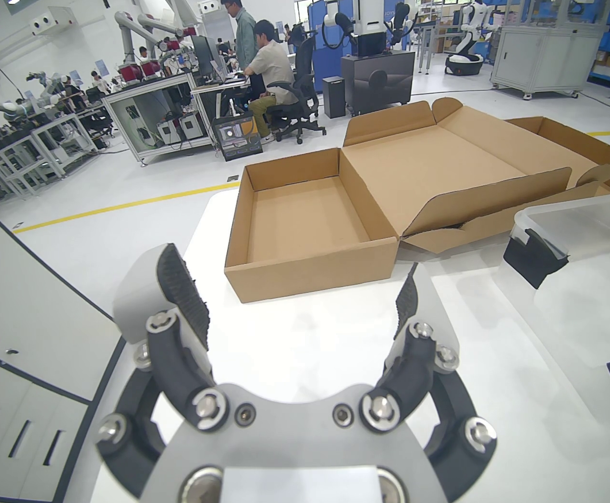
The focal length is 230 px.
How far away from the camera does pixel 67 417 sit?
720 mm

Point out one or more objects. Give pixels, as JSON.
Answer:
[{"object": "clear bin", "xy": [564, 209]}]

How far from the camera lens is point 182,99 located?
2838 millimetres

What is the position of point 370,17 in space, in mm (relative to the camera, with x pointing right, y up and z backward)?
(816, 2895, -2698)

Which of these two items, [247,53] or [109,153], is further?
[109,153]

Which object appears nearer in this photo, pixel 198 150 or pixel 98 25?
pixel 198 150

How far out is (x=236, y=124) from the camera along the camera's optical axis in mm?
2528

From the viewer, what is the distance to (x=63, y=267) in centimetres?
161.7

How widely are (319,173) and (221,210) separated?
23.5cm

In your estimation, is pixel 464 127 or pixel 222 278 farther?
pixel 464 127

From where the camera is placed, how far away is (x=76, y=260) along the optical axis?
1660 millimetres

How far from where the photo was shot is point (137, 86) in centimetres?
246.6

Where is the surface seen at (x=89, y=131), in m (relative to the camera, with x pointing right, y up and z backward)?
(-4.040, 2.267, -3.892)

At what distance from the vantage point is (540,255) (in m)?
0.206

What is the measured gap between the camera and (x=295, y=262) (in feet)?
0.889

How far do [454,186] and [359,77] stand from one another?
3.265m

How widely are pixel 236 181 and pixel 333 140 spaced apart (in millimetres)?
1281

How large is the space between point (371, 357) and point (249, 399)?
0.211 metres
